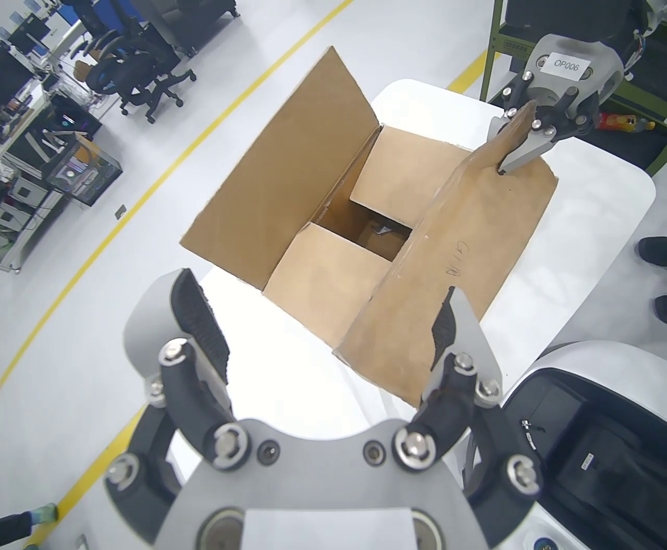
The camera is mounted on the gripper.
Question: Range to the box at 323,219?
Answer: Around 0.37 meters.

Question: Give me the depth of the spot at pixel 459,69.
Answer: The depth is 1.37 meters.

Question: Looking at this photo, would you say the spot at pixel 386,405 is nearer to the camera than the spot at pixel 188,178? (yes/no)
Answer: yes

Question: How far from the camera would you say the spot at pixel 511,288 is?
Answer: Maybe 0.39 meters.

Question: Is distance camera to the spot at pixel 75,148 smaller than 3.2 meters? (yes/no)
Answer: yes

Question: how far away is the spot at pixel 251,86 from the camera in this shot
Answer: Roughly 2.00 meters from the viewpoint.

